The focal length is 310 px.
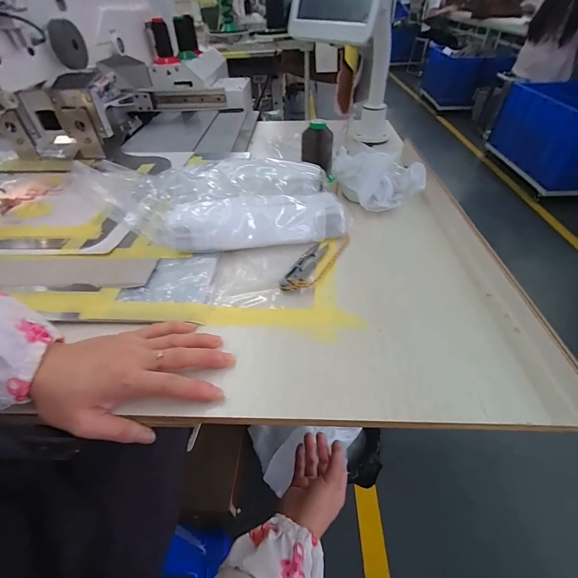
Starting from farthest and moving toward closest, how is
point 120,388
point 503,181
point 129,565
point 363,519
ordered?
point 503,181
point 363,519
point 129,565
point 120,388

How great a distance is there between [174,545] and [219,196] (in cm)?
65.2

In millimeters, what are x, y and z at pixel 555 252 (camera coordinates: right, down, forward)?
(1484, -203, 1743)

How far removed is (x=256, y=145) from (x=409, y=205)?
0.402m

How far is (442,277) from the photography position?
1.255ft

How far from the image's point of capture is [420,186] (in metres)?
0.468

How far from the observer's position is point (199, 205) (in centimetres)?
40.0

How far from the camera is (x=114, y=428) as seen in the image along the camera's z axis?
0.810 feet

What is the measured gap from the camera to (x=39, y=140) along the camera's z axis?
0.606 meters

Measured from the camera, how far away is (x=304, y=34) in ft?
1.685

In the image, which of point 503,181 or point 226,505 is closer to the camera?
point 226,505

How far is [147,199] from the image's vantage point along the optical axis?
41.3 centimetres

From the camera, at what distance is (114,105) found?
2.284 ft

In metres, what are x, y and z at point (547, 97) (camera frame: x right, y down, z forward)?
(1.717, -1.275, 2.079)

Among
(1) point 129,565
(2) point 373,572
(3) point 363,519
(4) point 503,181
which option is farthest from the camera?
(4) point 503,181

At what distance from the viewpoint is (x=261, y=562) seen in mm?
285

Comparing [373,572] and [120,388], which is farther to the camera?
[373,572]

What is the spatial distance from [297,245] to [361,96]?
33.49 inches

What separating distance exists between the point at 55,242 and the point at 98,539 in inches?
14.00

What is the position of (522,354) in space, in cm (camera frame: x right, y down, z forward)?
(21.4, 6.0, 28.6)

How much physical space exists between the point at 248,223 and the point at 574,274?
1.957 meters

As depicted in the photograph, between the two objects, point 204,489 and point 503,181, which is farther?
point 503,181

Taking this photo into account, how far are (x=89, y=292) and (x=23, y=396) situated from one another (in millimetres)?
139
